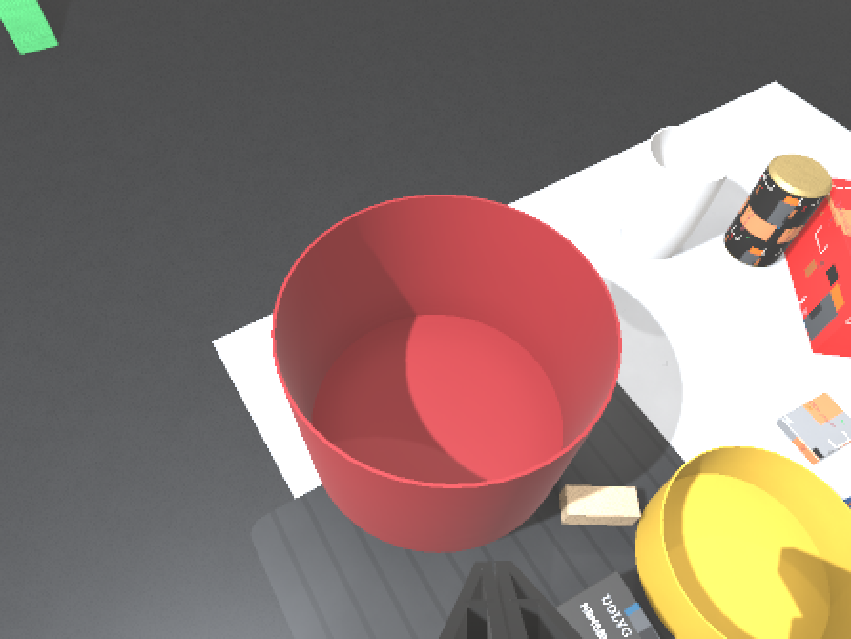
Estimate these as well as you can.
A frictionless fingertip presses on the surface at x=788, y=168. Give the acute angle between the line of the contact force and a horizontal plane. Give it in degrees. 89
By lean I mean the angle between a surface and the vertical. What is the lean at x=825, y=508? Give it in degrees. 1
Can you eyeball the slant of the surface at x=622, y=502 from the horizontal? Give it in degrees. 0
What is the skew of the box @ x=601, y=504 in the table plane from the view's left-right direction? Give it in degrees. 2
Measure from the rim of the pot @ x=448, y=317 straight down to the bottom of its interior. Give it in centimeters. 17.0
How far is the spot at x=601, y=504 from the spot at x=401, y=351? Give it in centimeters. 24.0
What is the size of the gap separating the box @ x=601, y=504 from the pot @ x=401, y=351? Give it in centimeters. 0.8
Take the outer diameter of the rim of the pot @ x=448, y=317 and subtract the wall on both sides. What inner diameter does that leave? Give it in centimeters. 24.9
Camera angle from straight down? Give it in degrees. 34
